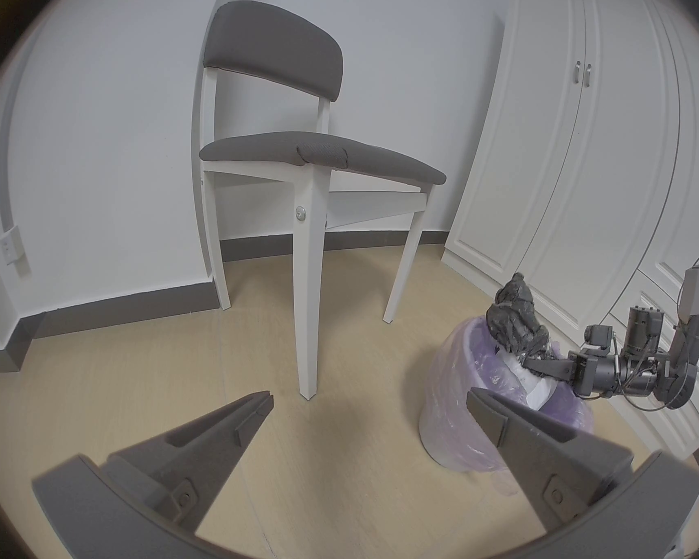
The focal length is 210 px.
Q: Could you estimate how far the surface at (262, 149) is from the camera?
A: About 186 millimeters
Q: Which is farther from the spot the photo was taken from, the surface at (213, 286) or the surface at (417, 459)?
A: The surface at (213, 286)
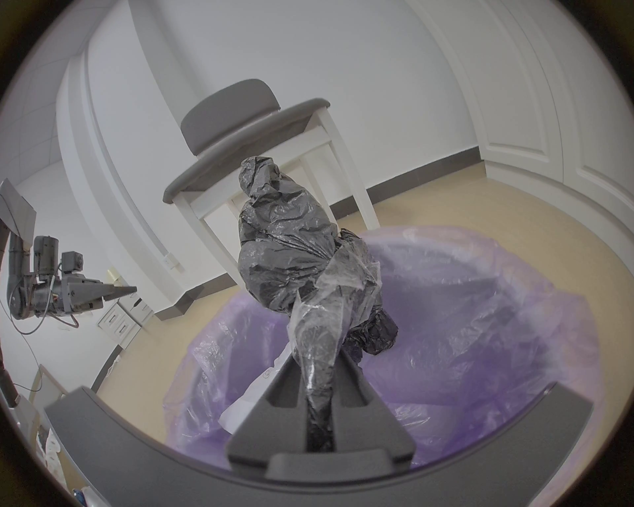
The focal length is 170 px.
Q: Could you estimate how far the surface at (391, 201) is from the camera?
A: About 776 millimeters
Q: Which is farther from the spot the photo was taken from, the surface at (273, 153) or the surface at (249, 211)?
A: The surface at (273, 153)
